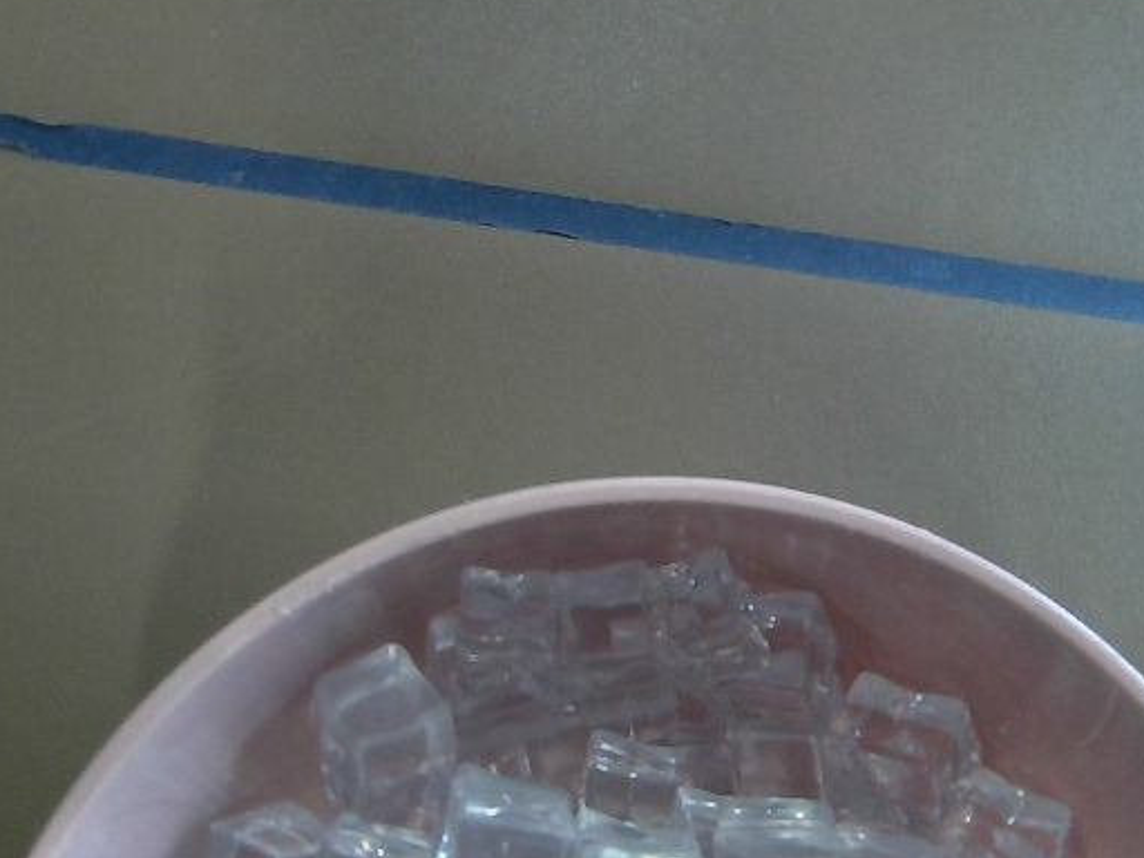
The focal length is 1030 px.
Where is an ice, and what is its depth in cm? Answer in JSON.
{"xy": [387, 731], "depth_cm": 19.8}
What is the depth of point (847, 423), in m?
0.251
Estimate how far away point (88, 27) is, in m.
0.247
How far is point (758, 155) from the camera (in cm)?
25.3
